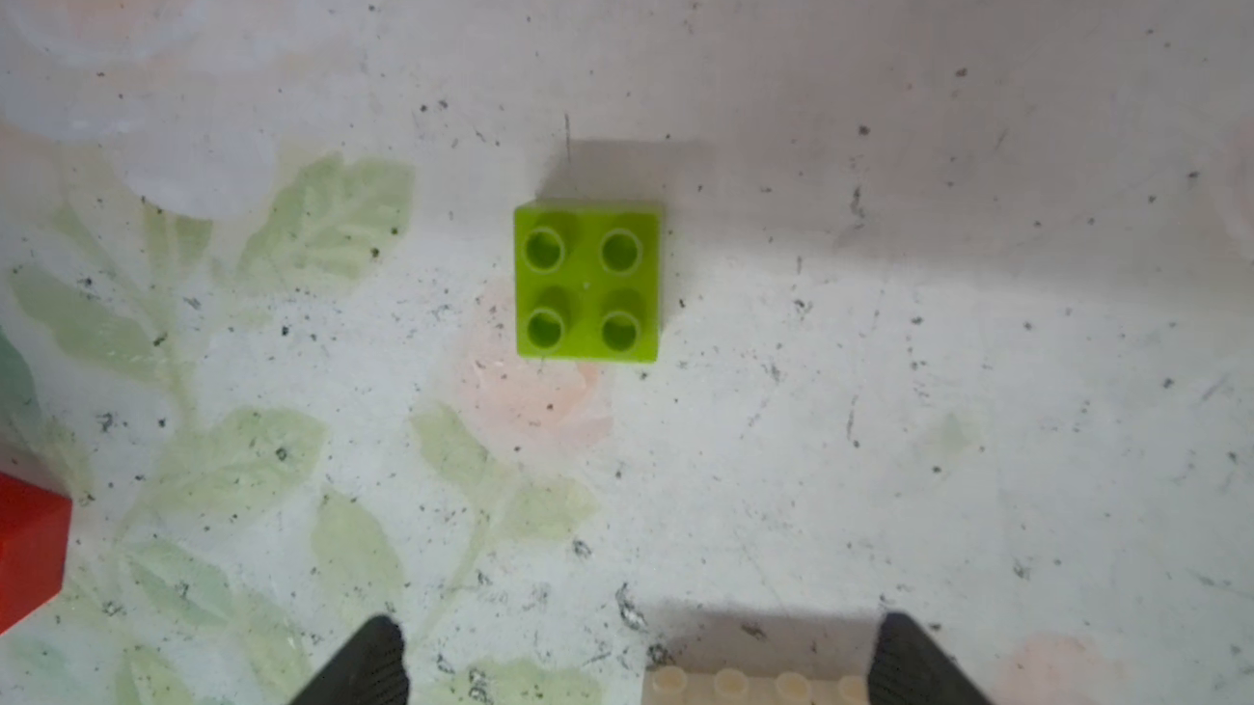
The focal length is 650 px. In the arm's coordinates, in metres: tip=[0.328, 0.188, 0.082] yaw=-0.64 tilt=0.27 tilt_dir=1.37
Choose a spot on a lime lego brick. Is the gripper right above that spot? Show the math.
Lime lego brick: pixel (586, 250)
Spot straight below the gripper: (674, 421)
Gap right in the picture ≈ -0.018 m
Gap up in the picture ≈ 0.044 m
Picture right, in the arm's axes = (cos(yaw), sin(yaw)) = (cos(-0.64), sin(-0.64)) = (0.802, -0.597)
Picture up, in the arm's axes = (-sin(yaw), cos(yaw)) = (0.597, 0.802)
Move = gap right * picture right + gap up * picture up = -0.018 * (0.802, -0.597) + 0.044 * (0.597, 0.802) = (0.012, 0.046) m
New position = tip + move = (0.328, 0.188) + (0.012, 0.046) = (0.340, 0.234) m
Length of the move = sqrt(0.012^2 + 0.046^2) = 0.048 m
Lined up (within 0.02 m)? 0.048 >= 0.02, so no
